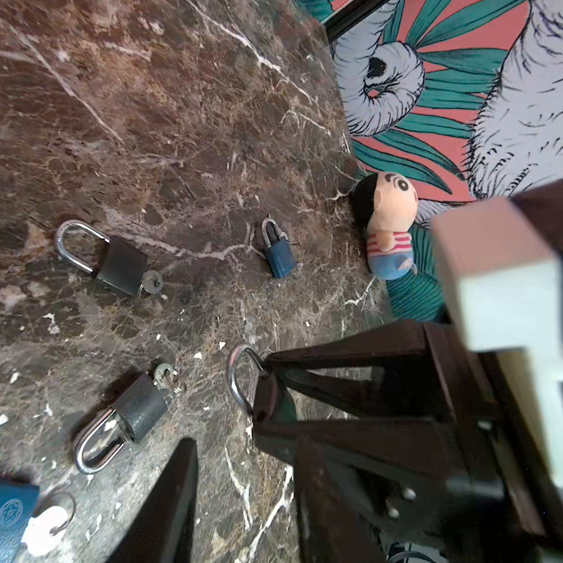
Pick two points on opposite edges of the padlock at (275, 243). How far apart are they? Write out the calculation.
Real size ≈ 6.6 cm
Opposite edges: (266, 218), (286, 275)
Size in the image = √((286 − 266)² + (275 − 218)²) = 60 px
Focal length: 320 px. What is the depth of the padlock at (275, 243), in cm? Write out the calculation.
Depth = focal length × real size ÷ size in the image = 320 × 6.6 ÷ 60 = 35.2 cm
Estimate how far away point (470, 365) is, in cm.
13.3
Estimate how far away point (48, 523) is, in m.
0.164
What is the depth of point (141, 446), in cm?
21.4
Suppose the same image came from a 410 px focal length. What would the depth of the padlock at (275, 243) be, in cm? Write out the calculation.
Depth = focal length × real size ÷ size in the image = 410 × 6.6 ÷ 60 = 45.1 cm
